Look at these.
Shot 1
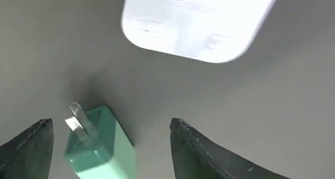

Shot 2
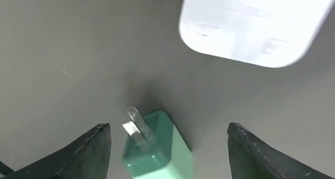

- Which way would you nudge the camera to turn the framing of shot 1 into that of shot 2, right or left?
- left
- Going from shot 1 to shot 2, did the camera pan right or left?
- left
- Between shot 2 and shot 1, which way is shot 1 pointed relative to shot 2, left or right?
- right
